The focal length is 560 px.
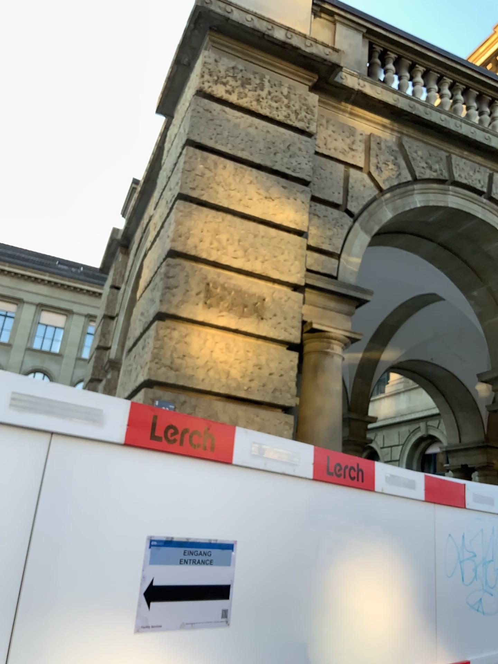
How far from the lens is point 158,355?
158 inches

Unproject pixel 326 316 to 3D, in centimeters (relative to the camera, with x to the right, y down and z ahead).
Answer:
(69, -7, 488)

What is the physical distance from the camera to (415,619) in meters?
2.92

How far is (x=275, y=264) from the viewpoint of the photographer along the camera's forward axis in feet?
14.9

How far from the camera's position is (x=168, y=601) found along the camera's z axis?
1.90 meters

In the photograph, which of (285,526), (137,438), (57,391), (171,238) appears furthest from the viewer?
(171,238)

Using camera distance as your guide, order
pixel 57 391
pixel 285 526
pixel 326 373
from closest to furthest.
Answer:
pixel 57 391
pixel 285 526
pixel 326 373

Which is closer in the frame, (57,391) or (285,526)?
(57,391)

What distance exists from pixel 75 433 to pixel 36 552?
36 centimetres

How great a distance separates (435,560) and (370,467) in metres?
0.82

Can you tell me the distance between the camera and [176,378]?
394 centimetres

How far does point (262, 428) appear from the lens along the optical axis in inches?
161

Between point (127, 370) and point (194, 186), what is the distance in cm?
156

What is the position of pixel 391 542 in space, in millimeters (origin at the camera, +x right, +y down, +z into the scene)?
(748, 1130, 2900)

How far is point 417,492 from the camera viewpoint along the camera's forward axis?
314 cm

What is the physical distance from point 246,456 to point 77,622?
86cm

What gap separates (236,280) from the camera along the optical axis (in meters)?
4.36

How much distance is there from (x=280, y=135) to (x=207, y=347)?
7.02 feet

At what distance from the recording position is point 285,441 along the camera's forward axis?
2.46 metres

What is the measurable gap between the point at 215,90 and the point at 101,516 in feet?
13.2

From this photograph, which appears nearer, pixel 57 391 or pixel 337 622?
pixel 57 391

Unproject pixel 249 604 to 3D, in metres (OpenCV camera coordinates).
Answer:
(0.00, 1.07, 2.14)

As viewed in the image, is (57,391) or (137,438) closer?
(57,391)
